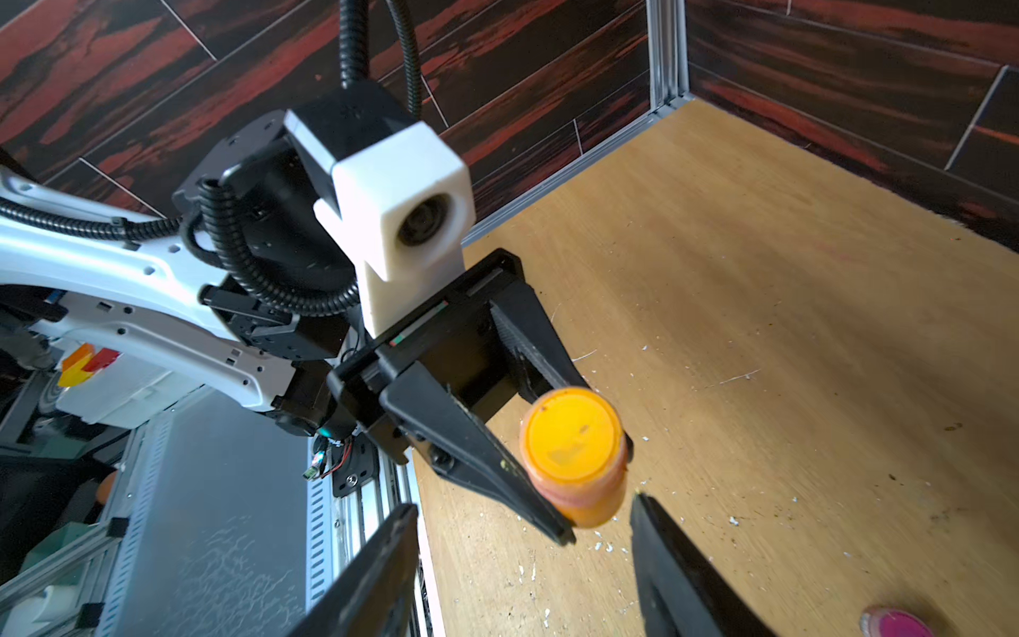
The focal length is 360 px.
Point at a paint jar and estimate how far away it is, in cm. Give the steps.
Pixel: (578, 496)
Endpoints: (531, 480), (625, 433)
Span in the image = sqrt((625 - 531)^2 + (480 - 433)^2) = 105 px
Physical span ≈ 3.3 cm
Distance from the camera = focal length * physical span / span in the image = 360 * 3.3 / 105 = 11.3 cm
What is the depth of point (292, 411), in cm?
43.1
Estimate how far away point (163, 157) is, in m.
0.53
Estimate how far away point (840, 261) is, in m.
0.42
